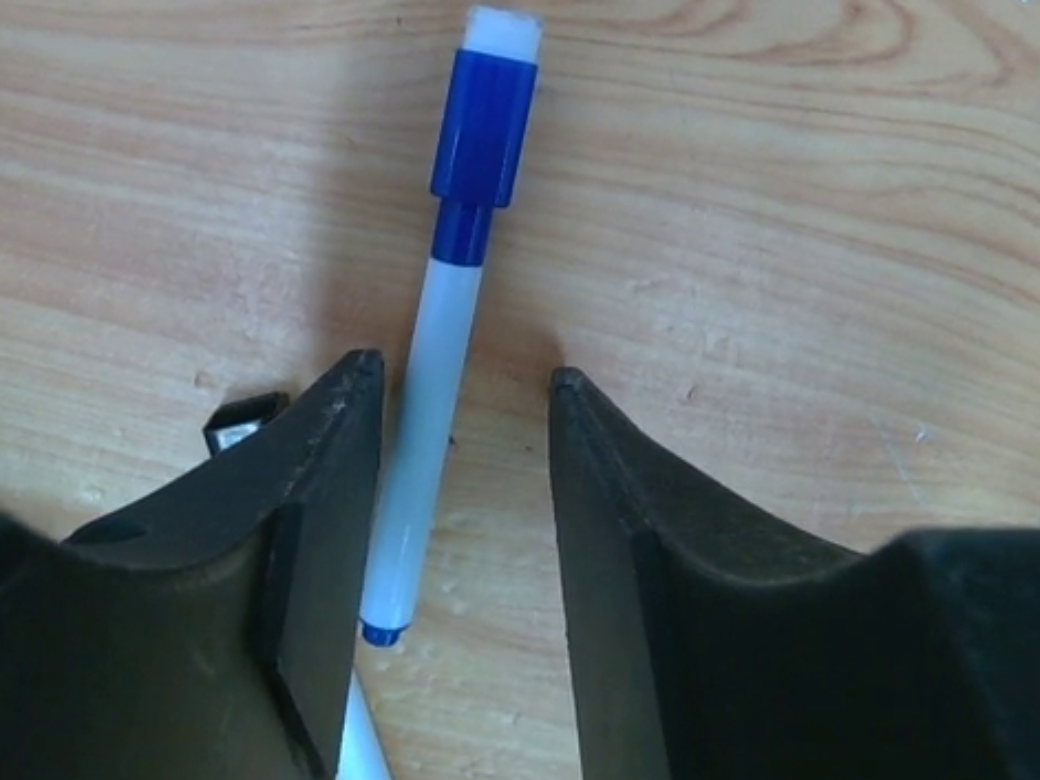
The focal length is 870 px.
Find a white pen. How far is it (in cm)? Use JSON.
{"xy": [493, 67], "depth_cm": 13.0}
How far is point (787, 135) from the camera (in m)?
0.146
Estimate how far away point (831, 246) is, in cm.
15.0
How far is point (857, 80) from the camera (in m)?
0.145
